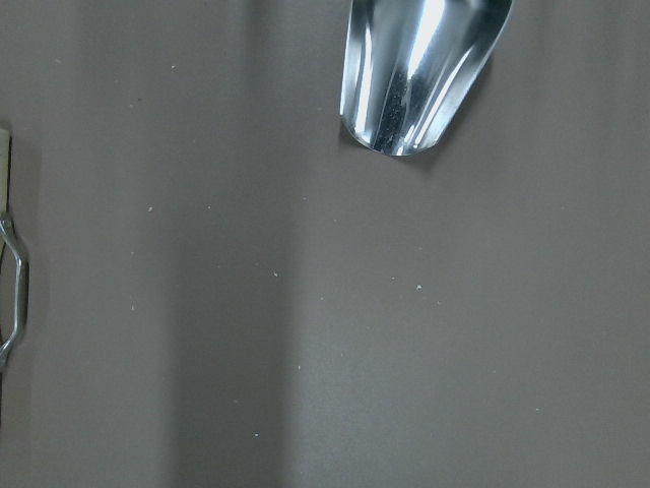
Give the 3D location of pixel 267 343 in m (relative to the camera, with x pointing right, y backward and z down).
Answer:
(-0.043, -0.341, 0.073)

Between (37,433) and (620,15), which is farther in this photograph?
(37,433)

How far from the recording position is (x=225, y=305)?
34.1cm

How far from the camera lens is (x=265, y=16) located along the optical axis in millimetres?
331

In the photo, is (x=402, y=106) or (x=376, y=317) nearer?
(x=402, y=106)

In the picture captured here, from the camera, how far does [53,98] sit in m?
0.34

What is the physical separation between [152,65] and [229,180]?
99 mm

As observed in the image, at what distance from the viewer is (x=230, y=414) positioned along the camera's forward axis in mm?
345

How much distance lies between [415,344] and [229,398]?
0.14m

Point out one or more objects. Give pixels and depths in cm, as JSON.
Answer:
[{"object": "shiny metal scoop", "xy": [423, 71], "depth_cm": 30.4}]

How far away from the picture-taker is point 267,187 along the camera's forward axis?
0.34 meters

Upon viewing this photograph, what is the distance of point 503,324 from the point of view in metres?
0.33

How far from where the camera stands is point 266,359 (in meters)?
0.34

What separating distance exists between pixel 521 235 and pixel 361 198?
115mm

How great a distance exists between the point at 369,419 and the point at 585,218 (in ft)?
0.68

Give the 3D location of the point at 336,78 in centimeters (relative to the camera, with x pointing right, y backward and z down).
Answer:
(0.7, -33.0, -11.5)

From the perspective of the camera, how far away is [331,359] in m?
0.34

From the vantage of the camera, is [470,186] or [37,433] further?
[37,433]
